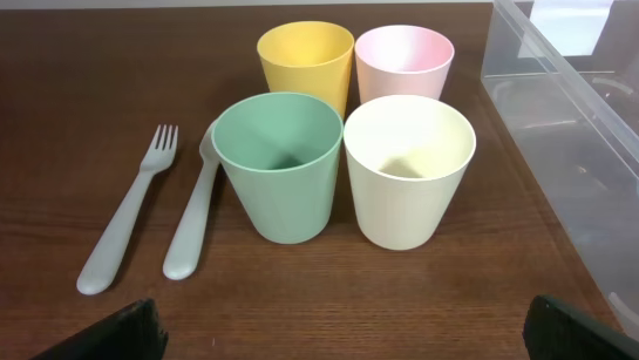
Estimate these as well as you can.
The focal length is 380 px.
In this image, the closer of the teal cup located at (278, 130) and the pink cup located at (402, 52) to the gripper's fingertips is the teal cup.
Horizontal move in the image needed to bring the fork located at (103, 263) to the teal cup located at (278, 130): right.
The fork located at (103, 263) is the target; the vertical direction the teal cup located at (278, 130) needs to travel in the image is down.
